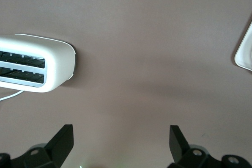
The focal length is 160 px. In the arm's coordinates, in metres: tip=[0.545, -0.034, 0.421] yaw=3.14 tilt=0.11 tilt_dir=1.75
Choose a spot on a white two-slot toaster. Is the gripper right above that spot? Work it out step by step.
White two-slot toaster: pixel (33, 63)
Spot straight below the gripper: (126, 67)
Error right in the image ~ -0.259 m
Error up in the image ~ 0.037 m
Image right, in the arm's axes = (cos(yaw), sin(yaw)) = (cos(3.14), sin(3.14)) = (-1.000, 0.002)
Image up, in the arm's axes = (-sin(yaw), cos(yaw)) = (-0.002, -1.000)
Move = error right * image right + error up * image up = -0.259 * (-1.000, 0.002) + 0.037 * (-0.002, -1.000) = (0.259, -0.038) m
Goal = tip + move = (0.545, -0.034) + (0.259, -0.038) = (0.804, -0.072) m
Length of the move = sqrt(0.259**2 + (-0.038)**2) = 0.262 m
Lined up (within 0.02 m)? 0.262 >= 0.02, so no
